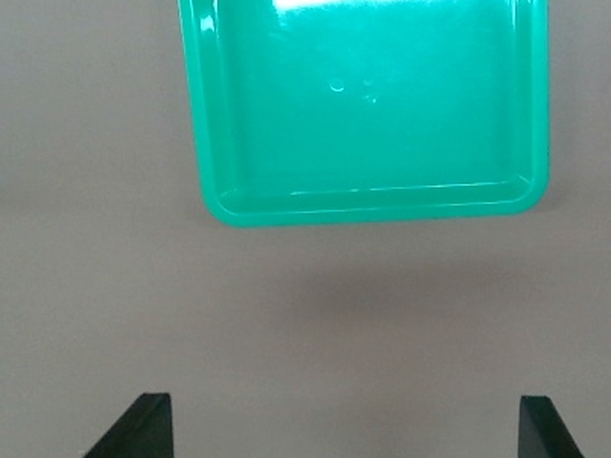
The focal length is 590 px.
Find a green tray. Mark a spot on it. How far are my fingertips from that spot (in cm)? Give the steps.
Where the fingertips would meet: pixel (347, 409), depth ≈ 16.4 cm
Green tray: pixel (368, 66), depth ≈ 56.7 cm
Forward = object depth - fingertip depth = 56.7 - 16.4 = 40.3 cm
Right of the fingertips ≈ -0.5 cm
Down from the fingertips ≈ -17.7 cm
Total distance = √(forward² + right² + down²) = √(40.3² + (-0.5)² + (-17.7)²) = 44.0 cm
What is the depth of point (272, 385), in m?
0.640
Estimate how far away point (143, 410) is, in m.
0.138
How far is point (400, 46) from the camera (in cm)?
56.2
